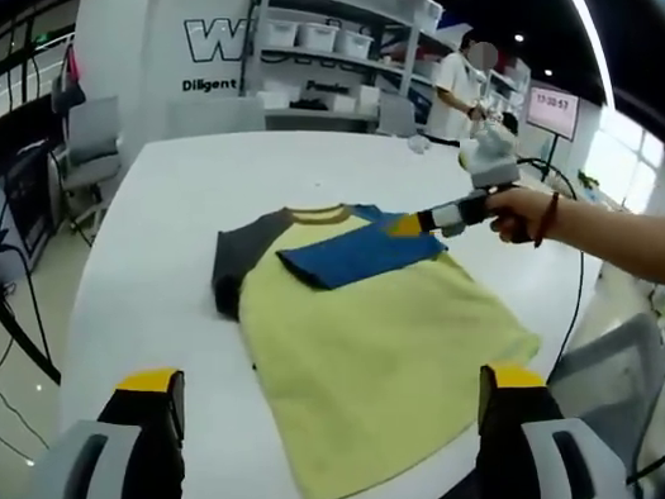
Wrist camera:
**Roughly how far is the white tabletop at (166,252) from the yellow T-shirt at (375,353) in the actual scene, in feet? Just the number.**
1.1

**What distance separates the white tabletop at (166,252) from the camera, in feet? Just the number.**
1.1

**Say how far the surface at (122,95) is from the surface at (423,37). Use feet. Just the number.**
10.1

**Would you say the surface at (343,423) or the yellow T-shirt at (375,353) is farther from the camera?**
yellow T-shirt at (375,353)

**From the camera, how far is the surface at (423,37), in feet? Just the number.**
7.1

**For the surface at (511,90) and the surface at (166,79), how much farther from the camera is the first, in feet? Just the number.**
5.4

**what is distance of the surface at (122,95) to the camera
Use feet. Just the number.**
4.8

